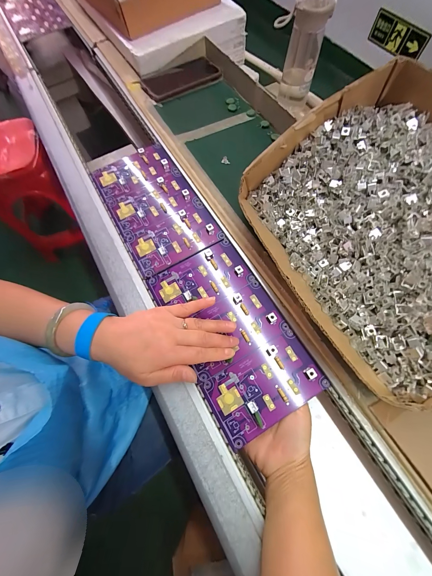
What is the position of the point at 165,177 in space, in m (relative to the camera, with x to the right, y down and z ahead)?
(-0.092, -0.203, 0.433)

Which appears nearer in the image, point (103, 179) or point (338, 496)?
point (338, 496)

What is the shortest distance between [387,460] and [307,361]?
0.130 meters

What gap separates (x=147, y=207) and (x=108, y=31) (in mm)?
610

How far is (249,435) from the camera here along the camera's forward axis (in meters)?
0.278

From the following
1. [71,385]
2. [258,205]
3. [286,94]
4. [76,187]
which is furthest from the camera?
[286,94]

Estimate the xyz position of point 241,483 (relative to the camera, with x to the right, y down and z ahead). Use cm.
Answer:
(2.8, 21.4, 25.7)

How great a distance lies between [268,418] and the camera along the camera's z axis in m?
0.285

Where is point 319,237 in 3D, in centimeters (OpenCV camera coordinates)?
(14.4, -6.9, 32.5)

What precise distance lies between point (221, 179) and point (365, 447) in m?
0.452

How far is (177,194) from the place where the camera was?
411mm

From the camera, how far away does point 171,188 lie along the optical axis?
1.401ft

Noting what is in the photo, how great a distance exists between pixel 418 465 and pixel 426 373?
10.3cm

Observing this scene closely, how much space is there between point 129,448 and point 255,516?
0.262 metres

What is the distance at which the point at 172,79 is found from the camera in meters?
0.596

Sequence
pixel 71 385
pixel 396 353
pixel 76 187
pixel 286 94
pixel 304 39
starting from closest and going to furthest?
pixel 396 353 < pixel 71 385 < pixel 76 187 < pixel 304 39 < pixel 286 94

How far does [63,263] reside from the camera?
133.2 cm

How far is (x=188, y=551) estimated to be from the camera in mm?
655

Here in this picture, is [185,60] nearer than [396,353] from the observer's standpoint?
No

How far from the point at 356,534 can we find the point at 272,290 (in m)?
0.308

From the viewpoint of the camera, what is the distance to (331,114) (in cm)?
33.1

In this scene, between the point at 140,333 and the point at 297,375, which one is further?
the point at 297,375

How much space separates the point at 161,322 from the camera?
0.277 meters
